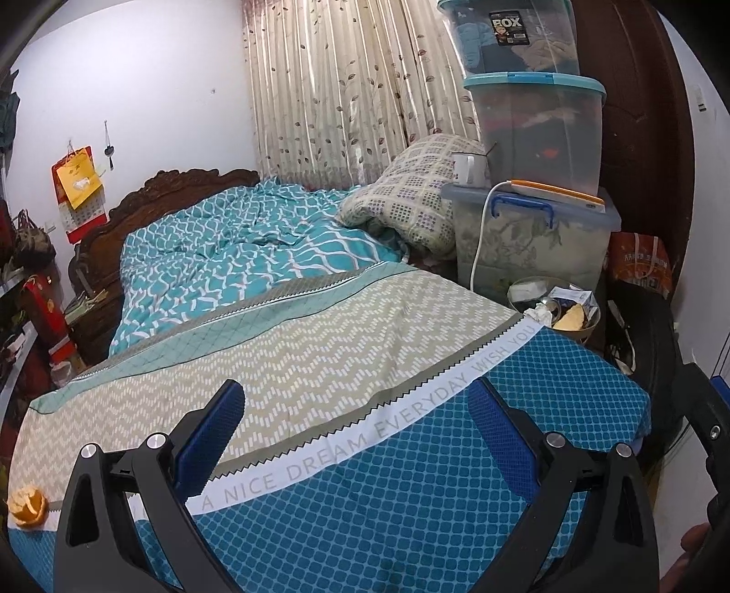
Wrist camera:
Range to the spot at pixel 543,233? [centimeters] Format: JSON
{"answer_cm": 51.3}
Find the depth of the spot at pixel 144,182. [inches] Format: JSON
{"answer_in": 60.0}
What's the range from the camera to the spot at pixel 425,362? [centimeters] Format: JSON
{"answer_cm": 38.6}
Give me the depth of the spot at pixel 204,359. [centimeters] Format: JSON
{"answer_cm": 47.1}
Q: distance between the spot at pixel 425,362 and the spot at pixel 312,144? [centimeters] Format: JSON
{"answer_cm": 184.1}
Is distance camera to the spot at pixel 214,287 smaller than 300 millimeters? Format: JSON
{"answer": false}
